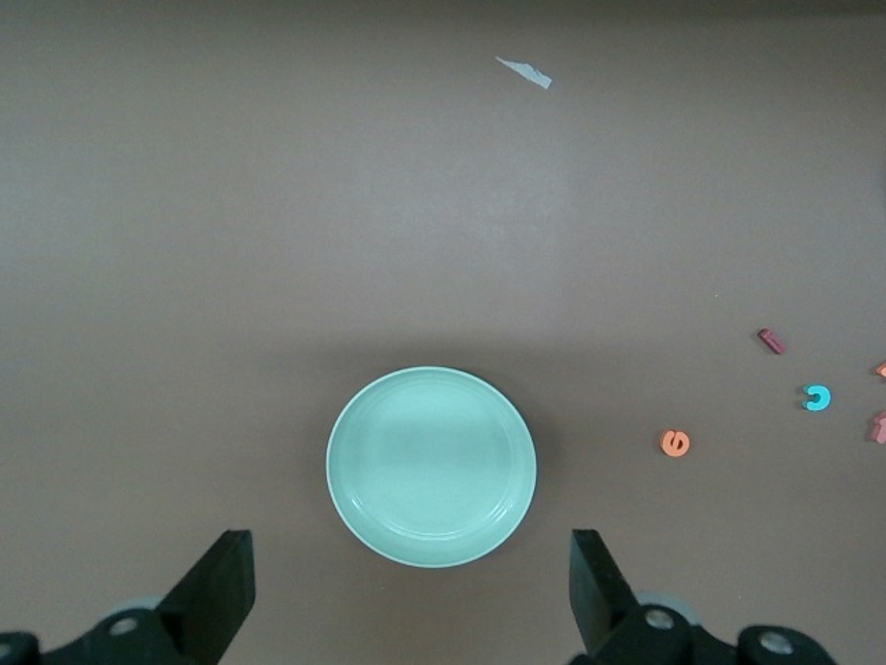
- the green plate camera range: 20.5 in
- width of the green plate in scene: 7.7 in
